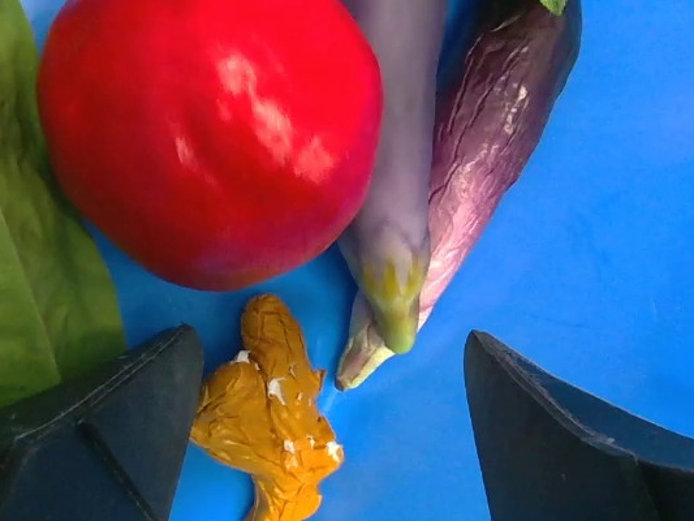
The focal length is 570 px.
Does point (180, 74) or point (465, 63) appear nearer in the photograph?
point (180, 74)

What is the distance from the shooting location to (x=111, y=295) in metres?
0.140

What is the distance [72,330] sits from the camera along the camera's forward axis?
0.126 m

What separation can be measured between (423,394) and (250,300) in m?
0.074

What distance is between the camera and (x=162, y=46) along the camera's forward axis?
0.099 m

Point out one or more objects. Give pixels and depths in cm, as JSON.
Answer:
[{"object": "red round fruit", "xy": [205, 115], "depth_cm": 10.1}]

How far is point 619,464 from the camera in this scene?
62 millimetres

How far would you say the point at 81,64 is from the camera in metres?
0.102

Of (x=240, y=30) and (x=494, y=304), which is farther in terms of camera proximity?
(x=494, y=304)

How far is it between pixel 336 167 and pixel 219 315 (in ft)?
0.290

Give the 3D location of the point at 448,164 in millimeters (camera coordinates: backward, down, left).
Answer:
(-193, -32, -34)

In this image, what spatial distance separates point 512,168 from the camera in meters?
0.200

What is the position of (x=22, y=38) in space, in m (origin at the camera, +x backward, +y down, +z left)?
(-0.113, -0.044, 0.065)

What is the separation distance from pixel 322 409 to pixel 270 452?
0.143ft

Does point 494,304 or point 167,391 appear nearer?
point 167,391

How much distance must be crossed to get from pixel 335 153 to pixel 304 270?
0.096 meters

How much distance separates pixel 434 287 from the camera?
0.200 meters

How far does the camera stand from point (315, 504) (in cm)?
20.4
